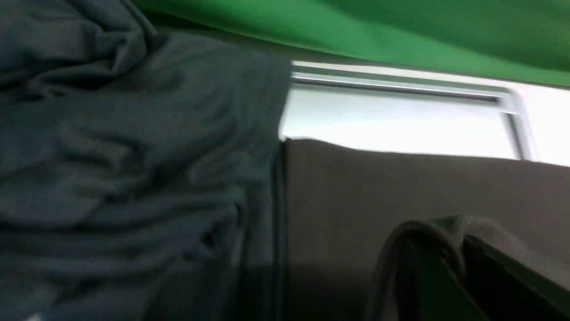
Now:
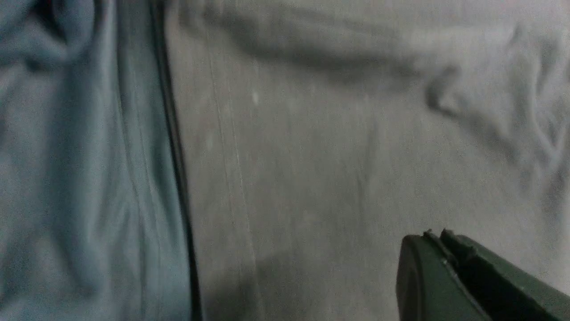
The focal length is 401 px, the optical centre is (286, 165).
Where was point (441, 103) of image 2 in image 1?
hidden
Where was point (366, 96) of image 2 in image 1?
hidden
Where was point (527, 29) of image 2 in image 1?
out of view
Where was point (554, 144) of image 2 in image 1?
out of view
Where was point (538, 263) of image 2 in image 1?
out of view
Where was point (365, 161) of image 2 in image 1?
out of view
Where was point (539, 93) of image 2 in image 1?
out of view
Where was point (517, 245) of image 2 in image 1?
out of view
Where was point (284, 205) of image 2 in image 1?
out of view
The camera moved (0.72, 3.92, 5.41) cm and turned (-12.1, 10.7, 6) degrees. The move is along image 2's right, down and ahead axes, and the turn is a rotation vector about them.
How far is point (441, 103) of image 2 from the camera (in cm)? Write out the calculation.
In image 1: hidden, so can't triangulate
Depth: about 23.6 cm
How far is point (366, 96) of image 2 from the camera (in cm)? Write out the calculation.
In image 1: hidden, so can't triangulate
Depth: about 20.9 cm
